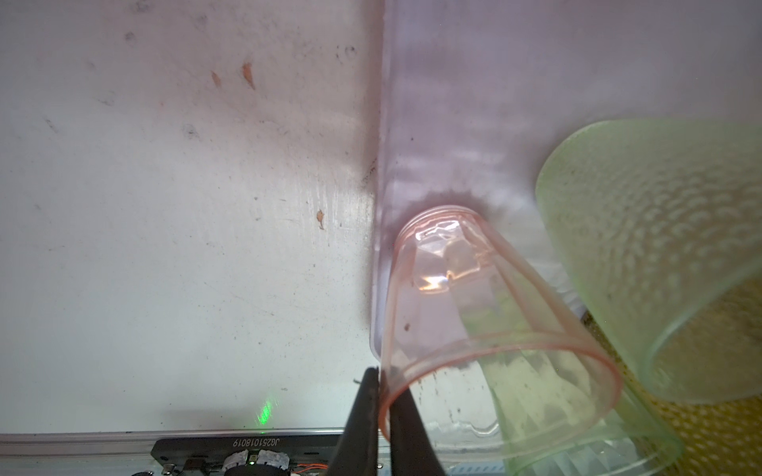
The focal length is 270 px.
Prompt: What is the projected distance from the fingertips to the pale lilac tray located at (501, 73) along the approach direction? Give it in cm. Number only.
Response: 5.3

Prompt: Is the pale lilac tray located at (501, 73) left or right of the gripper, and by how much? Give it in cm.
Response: right: 4.6

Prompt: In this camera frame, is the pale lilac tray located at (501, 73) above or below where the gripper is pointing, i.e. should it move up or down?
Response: up

